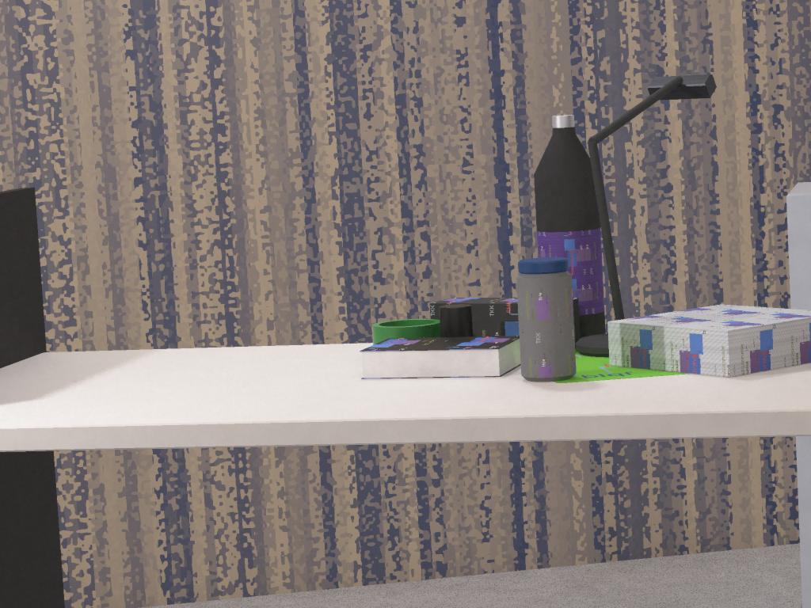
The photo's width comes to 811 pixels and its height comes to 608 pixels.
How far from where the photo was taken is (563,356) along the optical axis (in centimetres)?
289.7

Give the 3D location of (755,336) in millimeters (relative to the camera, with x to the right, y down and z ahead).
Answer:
(422, 39, 2874)

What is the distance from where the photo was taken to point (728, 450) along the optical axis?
5676 mm

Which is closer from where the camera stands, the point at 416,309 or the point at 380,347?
the point at 380,347

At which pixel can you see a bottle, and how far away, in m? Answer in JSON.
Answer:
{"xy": [571, 220], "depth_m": 3.231}

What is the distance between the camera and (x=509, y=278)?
553.5 centimetres

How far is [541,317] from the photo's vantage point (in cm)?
288.8

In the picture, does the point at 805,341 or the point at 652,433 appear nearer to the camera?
the point at 652,433

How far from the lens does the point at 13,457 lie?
3385mm

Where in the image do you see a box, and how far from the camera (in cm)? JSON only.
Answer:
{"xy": [713, 340], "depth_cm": 286.6}

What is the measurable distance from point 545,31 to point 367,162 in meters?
0.513

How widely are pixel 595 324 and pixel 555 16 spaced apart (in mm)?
2350

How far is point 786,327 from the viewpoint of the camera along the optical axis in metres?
2.907

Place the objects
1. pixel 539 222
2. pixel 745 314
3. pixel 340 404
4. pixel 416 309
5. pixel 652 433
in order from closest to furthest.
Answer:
pixel 652 433 < pixel 340 404 < pixel 745 314 < pixel 539 222 < pixel 416 309

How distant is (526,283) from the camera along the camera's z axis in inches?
113.88

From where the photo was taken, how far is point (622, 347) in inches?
117.83

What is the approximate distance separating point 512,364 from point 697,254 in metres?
2.647

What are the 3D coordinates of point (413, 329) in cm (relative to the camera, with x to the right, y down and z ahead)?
(1.1, 3.4, 315.3)

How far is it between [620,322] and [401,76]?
2.527 m
